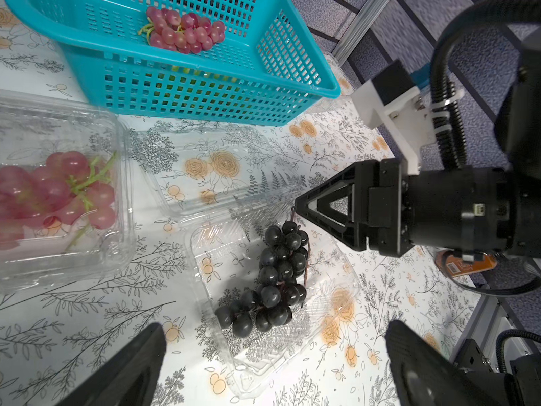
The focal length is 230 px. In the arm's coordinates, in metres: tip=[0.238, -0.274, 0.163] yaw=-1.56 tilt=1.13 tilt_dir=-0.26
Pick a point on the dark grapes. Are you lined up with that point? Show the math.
Dark grapes: pixel (275, 277)
Where the gripper would land if it went straight down: (190, 349)
Offset right in the image ≈ 0.066 m
Offset up in the image ≈ 0.058 m
Image right, in the arm's axes = (cos(yaw), sin(yaw)) = (cos(-1.56), sin(-1.56)) = (0.011, -1.000)
Image up, in the arm's axes = (-sin(yaw), cos(yaw)) = (1.000, 0.011)
Move = offset right × image right + offset up × image up = 0.066 × (0.011, -1.000) + 0.058 × (1.000, 0.011) = (0.059, -0.065) m
New position = tip + move = (0.238, -0.274) + (0.059, -0.065) = (0.297, -0.339) m
Distance to move = √(0.059² + (-0.065)²) = 0.088 m
Lined up (within 0.02 m)? 0.088 ≥ 0.02, so no
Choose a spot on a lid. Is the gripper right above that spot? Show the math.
Lid: pixel (219, 176)
Where the gripper would land if it went straight down: (190, 349)
Offset right in the image ≈ 0.001 m
Offset up in the image ≈ 0.180 m
Image right, in the arm's axes = (cos(yaw), sin(yaw)) = (cos(-1.56), sin(-1.56)) = (0.011, -1.000)
Image up, in the arm's axes = (-sin(yaw), cos(yaw)) = (1.000, 0.011)
Move = offset right × image right + offset up × image up = 0.001 × (0.011, -1.000) + 0.180 × (1.000, 0.011) = (0.180, 0.001) m
New position = tip + move = (0.238, -0.274) + (0.180, 0.001) = (0.418, -0.273) m
Distance to move = √(0.180² + 0.001²) = 0.180 m
Lined up (within 0.02 m)? 0.180 ≥ 0.02, so no
